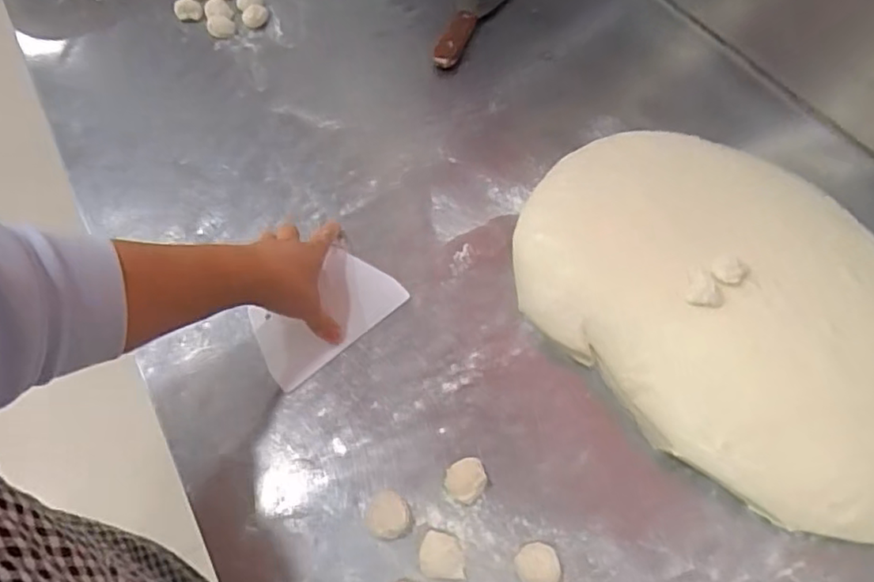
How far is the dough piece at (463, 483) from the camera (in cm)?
50.0
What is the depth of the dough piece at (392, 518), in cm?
49.3
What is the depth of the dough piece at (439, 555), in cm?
47.7
